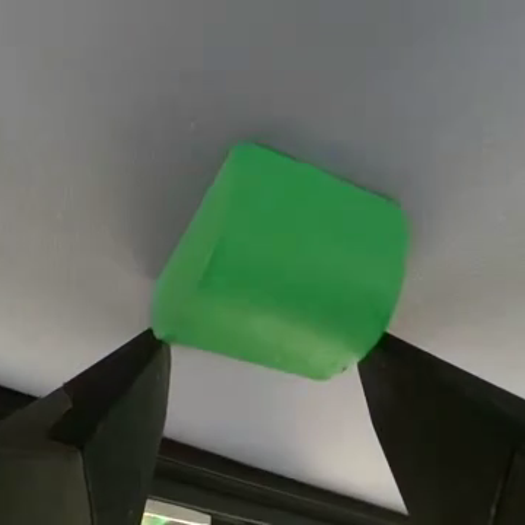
Let's figure out how wide the green block is.
=> 3.8 cm
